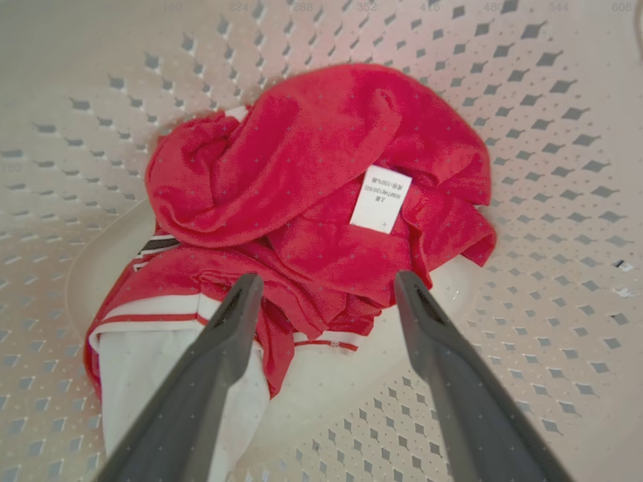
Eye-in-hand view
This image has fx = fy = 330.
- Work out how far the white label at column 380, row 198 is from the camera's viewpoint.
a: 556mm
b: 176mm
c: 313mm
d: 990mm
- b: 176mm
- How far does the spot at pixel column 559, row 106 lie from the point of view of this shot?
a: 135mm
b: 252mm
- a: 135mm
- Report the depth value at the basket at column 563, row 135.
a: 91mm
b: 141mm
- b: 141mm
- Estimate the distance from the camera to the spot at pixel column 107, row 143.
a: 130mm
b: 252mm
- a: 130mm
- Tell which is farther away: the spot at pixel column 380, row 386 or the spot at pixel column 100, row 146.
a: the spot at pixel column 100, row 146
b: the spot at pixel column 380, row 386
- b: the spot at pixel column 380, row 386
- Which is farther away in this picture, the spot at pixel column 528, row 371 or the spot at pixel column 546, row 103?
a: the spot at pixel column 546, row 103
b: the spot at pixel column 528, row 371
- b: the spot at pixel column 528, row 371
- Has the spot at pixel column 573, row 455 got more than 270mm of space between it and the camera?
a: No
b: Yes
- a: No
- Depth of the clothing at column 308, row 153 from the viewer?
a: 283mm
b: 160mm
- b: 160mm
